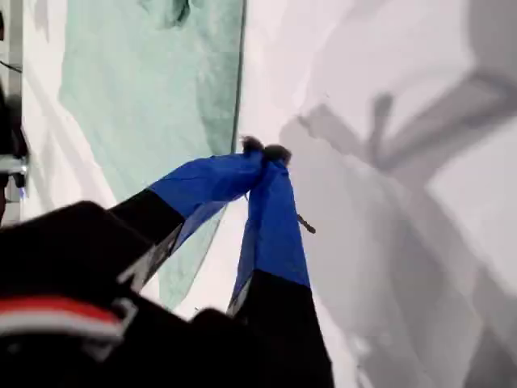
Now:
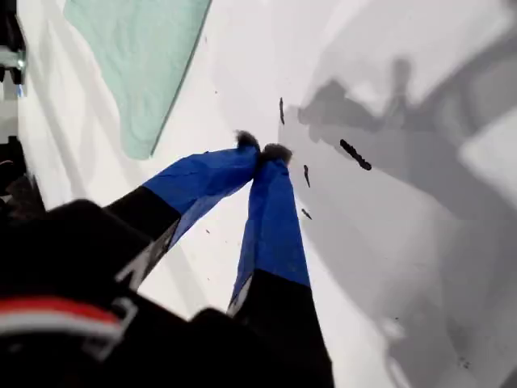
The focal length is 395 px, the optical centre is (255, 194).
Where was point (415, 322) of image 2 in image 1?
[376, 338]
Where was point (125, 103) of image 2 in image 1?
[121, 190]
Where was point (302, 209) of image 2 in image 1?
hidden
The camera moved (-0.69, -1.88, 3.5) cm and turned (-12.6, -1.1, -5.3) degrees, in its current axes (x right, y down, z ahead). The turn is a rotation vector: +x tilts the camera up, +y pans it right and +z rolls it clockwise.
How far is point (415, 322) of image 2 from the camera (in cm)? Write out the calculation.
Same point in image 1: (376, 338)
Lens distortion: small
Without the rotation = (376, 338) rotated by (12.6, 1.1, 5.3) degrees = (368, 256)
Disparity in y = 256 − 322 = -66 px
Pixels from centre = 256 − 194 = 62 px
Depth = (focal length × move down − pixels from centre × move ahead) / disparity = (395 × (-1.88) − 62 × 3.5) / (-66) = (-742.6 − 217) / (-66) = -959.6 / (-66) = 14.5 cm
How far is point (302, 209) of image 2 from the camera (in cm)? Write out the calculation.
Same point in image 1: hidden, so can't triangulate
Depth by eye ≈ 17.5 cm
